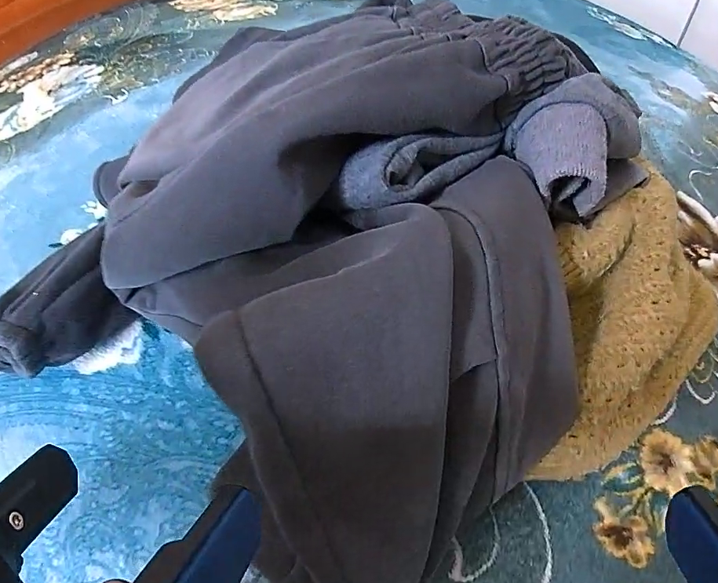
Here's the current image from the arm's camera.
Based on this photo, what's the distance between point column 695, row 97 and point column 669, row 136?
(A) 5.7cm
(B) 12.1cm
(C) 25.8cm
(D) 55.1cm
C
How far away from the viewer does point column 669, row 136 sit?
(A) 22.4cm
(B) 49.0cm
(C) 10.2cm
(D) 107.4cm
B
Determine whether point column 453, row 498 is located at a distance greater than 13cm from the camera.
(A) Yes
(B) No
A
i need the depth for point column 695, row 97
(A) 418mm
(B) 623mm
B
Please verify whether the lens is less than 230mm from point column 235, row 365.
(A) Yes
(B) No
A
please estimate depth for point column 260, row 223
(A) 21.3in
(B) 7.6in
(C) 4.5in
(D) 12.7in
B
